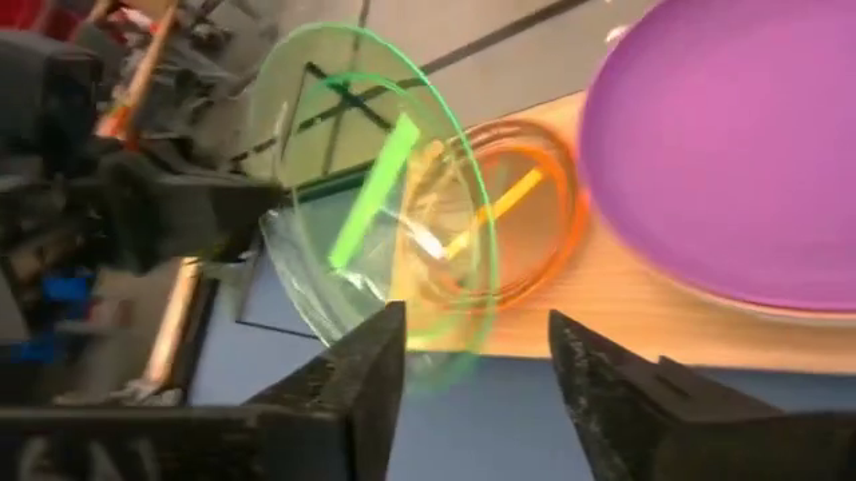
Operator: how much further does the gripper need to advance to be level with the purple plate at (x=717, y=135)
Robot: About 11.7 cm.
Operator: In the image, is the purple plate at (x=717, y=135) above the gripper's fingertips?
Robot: Yes.
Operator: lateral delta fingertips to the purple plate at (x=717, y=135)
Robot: 12.8 cm right.
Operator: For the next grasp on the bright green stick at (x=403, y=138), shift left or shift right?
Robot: Left.
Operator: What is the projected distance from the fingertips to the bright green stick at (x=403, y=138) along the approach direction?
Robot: About 6.7 cm.
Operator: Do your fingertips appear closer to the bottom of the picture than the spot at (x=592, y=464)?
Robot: No.
